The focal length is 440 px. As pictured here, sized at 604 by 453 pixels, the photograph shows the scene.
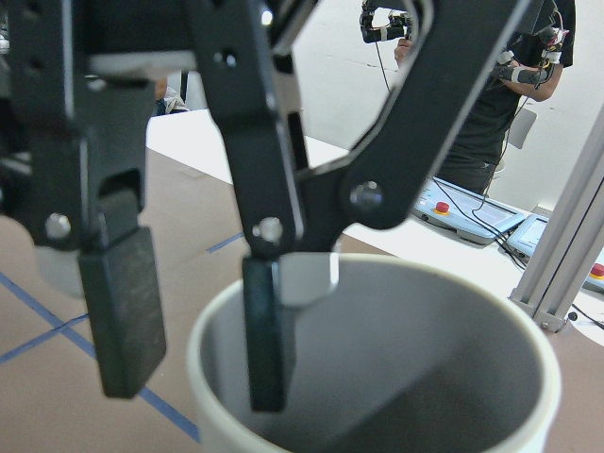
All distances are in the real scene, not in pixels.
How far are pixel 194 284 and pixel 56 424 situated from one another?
218mm

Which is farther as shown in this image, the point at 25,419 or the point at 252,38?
the point at 25,419

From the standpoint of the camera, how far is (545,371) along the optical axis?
0.12 m

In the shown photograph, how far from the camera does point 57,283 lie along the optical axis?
11.3 cm

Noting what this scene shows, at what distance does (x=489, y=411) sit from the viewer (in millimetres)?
145

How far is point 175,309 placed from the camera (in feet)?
1.62

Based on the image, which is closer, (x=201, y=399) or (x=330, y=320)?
(x=201, y=399)

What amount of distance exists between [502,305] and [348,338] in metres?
0.06

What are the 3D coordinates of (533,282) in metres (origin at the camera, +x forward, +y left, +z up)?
(0.539, -0.285, -0.071)

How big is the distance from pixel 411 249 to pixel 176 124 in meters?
0.91

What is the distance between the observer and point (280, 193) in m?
0.10

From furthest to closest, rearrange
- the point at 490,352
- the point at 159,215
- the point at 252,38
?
the point at 159,215 > the point at 490,352 > the point at 252,38

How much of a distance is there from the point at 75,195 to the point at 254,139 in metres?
0.04

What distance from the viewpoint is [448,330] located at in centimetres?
16.0

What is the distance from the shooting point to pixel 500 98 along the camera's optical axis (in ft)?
4.62

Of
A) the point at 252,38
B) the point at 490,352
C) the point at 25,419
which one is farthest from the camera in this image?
the point at 25,419

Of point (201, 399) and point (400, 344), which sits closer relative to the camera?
point (201, 399)

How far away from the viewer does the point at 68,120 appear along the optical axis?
0.10 m

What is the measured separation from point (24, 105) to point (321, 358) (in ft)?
0.43

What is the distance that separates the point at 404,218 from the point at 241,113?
43mm

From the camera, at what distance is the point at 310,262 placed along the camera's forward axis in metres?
0.11

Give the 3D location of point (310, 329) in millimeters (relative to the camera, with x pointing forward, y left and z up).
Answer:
(170, -3, -41)

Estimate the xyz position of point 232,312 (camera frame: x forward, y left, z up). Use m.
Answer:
(0.143, 0.023, -0.029)
